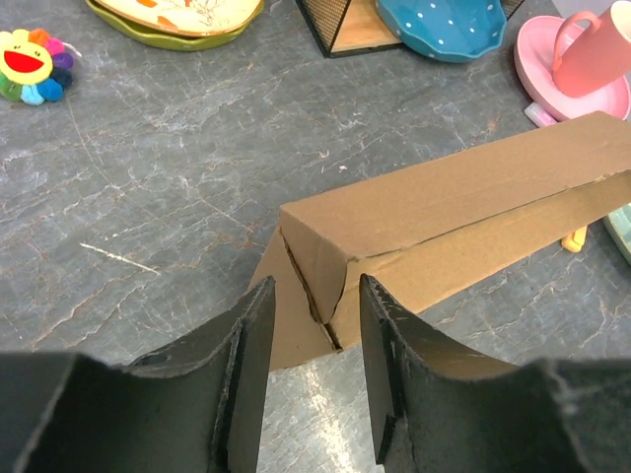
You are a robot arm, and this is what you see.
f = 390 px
Operator: Is the point at <11, 197> nearer to the point the photo was taken from than the point at <326, 220>?
Robot: no
Operator: The point at <386, 280> is less than 8.9 cm from camera, true?
Robot: no
Operator: farther from camera: the point at <307, 438> or the point at <497, 323>?
Robot: The point at <497, 323> is further away.
Operator: Looking at this photo, is the point at <578, 213> or the point at <530, 28> farther from where the picture was taken?
Robot: The more distant is the point at <530, 28>.
